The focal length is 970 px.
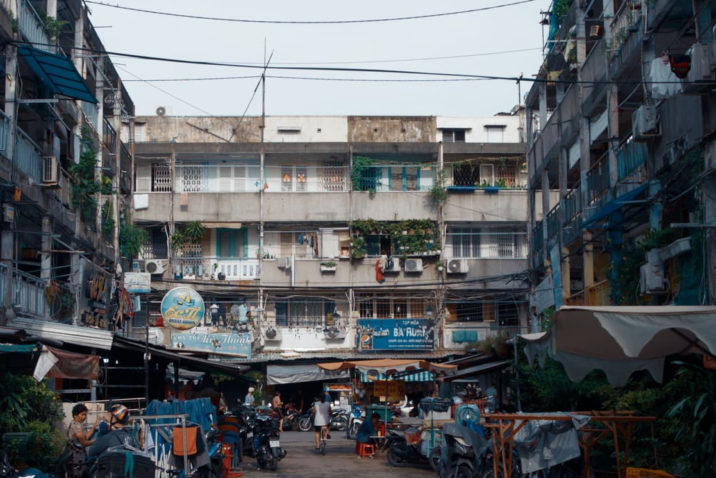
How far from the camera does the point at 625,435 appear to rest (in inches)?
516

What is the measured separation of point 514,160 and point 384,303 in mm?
7787

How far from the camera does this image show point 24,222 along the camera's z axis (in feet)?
75.3

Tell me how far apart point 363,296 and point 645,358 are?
3001cm

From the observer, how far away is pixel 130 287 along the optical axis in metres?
29.1

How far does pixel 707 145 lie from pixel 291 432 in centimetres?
2898

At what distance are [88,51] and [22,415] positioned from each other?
7321 millimetres

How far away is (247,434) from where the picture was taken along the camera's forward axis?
2253cm

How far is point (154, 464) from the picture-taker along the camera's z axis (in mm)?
11633

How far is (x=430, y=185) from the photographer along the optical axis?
3856 centimetres

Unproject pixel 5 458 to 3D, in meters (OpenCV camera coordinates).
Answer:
(-3.60, 2.24, 9.71)

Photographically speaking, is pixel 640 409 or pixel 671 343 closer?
pixel 671 343

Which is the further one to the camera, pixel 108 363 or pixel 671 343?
pixel 108 363

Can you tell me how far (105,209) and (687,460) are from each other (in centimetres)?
2225

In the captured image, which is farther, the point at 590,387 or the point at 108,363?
the point at 108,363

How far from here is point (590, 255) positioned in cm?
2319

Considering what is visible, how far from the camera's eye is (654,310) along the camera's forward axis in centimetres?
600

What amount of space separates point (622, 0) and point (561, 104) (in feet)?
14.1

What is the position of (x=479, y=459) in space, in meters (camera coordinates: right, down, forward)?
(2.29, 4.16, 18.19)

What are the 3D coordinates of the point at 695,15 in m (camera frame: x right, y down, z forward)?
(5.48, -3.61, 15.97)

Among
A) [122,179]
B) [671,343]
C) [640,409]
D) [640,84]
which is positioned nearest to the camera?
[671,343]

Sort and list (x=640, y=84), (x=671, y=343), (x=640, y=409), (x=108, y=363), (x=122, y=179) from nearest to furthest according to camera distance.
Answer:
1. (x=671, y=343)
2. (x=640, y=409)
3. (x=640, y=84)
4. (x=108, y=363)
5. (x=122, y=179)

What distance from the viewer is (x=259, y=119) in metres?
38.4
